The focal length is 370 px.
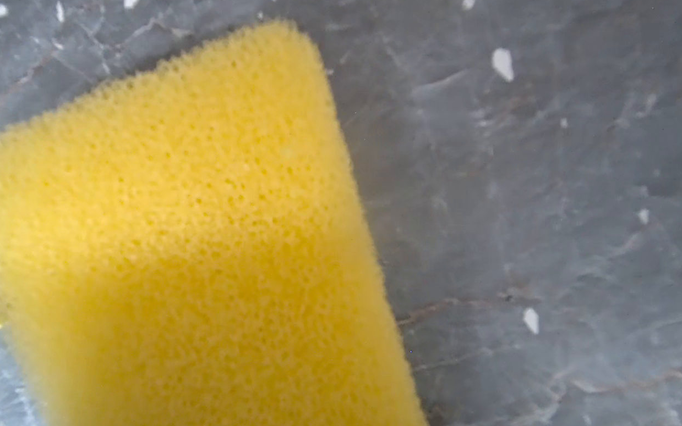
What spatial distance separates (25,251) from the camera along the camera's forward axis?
0.077 m

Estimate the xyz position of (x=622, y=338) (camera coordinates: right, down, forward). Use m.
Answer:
(0.068, 0.029, 0.099)

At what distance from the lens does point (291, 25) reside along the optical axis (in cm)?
8.6

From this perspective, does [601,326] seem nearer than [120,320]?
No

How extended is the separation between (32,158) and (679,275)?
15.5cm

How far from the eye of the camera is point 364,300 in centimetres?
8.9

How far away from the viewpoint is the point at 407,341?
0.094 meters

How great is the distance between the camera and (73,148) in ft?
0.262

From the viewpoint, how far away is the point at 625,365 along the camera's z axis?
10.0 cm

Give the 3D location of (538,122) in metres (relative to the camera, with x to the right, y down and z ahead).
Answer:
(0.043, -0.018, 0.093)

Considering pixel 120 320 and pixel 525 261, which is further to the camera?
pixel 525 261

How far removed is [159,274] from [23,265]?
0.114 ft

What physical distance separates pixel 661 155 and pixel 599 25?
31 millimetres

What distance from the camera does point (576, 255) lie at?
96 mm

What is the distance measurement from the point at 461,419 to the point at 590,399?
3.2 cm

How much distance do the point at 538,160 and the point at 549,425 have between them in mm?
62

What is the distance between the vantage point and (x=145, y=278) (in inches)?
2.99

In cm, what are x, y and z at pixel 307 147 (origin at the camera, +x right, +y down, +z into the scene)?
(-0.8, -1.4, 8.6)

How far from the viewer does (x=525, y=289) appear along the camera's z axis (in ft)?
0.314

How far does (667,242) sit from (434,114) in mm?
62
